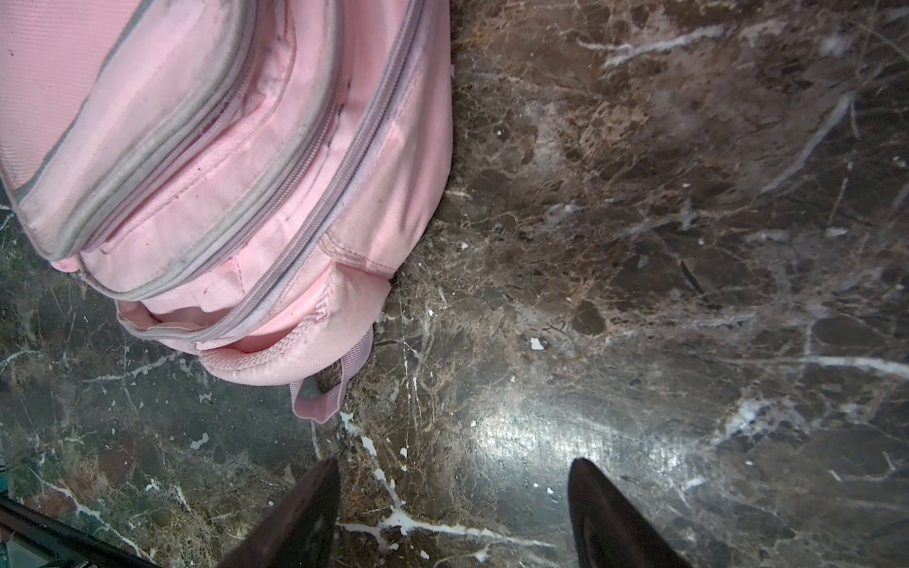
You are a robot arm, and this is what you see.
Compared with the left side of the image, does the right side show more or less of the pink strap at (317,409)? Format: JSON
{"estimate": "less"}
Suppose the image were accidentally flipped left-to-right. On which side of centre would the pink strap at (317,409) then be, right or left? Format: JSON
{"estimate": "right"}
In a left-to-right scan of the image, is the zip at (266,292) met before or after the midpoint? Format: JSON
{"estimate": "before"}
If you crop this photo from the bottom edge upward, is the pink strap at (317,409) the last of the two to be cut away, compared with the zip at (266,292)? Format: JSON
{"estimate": "no"}
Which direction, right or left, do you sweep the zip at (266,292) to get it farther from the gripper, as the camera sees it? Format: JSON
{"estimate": "left"}
